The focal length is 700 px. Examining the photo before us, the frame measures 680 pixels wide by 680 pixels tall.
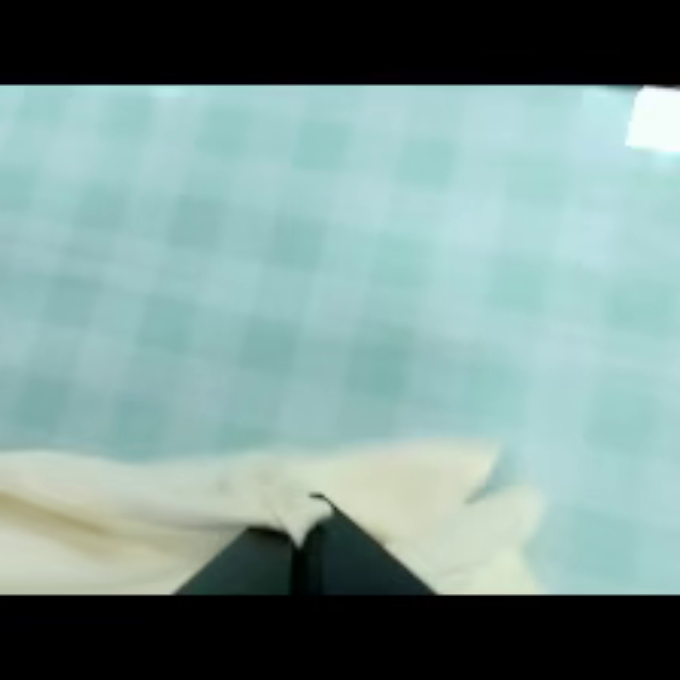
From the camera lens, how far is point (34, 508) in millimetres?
477

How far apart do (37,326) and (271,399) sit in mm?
190

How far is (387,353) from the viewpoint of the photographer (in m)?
0.472

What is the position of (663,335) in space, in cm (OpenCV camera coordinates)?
(23.5, -2.7, 44.7)

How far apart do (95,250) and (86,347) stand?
0.247ft

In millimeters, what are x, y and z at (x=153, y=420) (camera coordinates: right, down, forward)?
(-101, 30, 495)

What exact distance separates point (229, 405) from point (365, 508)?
0.389 ft

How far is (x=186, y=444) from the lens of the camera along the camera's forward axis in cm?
48.6

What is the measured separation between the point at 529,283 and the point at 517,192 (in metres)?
0.066

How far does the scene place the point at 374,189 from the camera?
19.55 inches

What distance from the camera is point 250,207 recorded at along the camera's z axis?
1.680 feet

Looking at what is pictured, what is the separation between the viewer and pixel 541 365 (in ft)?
1.487

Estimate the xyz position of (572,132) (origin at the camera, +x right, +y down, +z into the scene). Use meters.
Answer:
(0.191, -0.169, 0.481)

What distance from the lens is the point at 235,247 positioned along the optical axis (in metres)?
0.507

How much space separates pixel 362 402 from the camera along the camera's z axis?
469 millimetres

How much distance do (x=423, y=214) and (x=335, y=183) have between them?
68 mm

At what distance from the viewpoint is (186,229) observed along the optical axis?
1.703ft

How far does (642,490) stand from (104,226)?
414 mm
